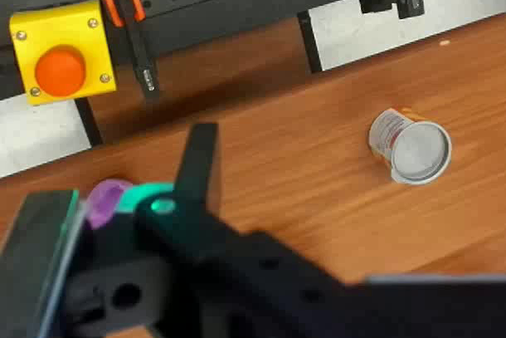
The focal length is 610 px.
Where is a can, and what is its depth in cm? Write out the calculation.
Pixel: (412, 147)
Edge pixels: (367, 137), (449, 162)
Apparent size = sqrt((449 - 367)^2 + (162 - 137)^2) = 86 px
True size ≈ 8.6 cm
Depth = focal length * true size / apparent size = 610 * 8.6 / 86 = 61.0 cm
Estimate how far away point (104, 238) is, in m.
0.113
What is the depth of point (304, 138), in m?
0.616
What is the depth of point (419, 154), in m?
0.570
